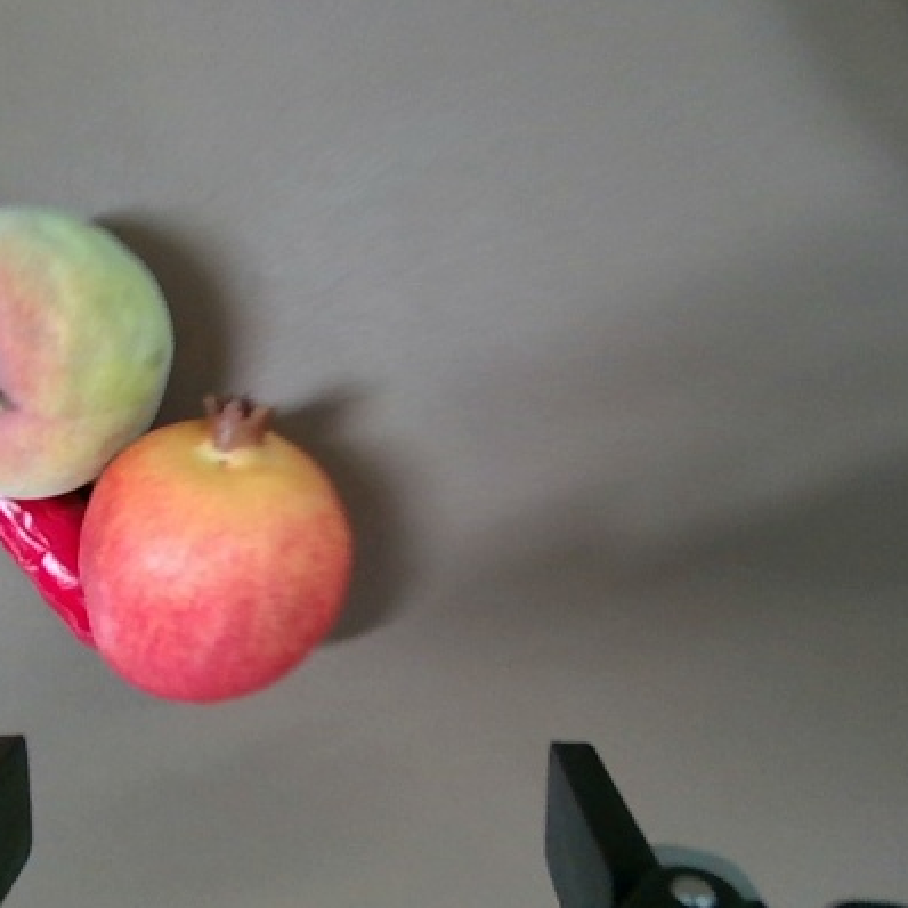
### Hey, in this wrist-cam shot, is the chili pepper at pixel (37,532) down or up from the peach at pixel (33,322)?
down

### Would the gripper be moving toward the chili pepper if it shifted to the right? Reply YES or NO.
NO

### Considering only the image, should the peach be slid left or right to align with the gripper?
right

